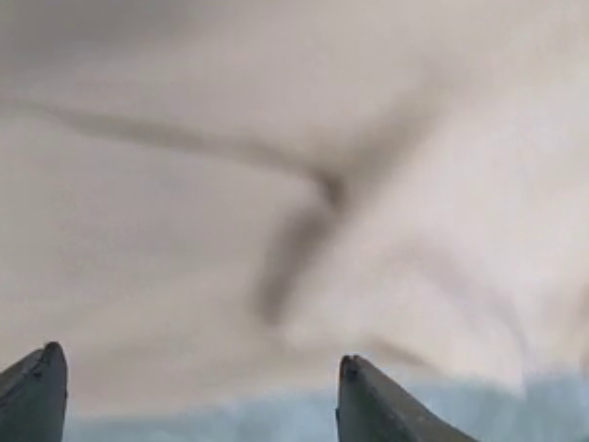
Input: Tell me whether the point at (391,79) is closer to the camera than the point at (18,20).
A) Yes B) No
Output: B) No
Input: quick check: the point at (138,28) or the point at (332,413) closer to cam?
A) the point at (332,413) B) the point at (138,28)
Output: B) the point at (138,28)
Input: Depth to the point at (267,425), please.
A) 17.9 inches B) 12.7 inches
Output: B) 12.7 inches
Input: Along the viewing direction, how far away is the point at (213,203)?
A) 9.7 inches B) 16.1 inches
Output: A) 9.7 inches
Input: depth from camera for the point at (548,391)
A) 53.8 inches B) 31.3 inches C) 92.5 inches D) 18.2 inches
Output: D) 18.2 inches
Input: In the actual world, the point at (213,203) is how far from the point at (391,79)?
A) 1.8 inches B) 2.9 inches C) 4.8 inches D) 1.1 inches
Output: B) 2.9 inches
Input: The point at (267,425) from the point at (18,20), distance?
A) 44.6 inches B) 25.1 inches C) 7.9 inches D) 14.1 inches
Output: C) 7.9 inches
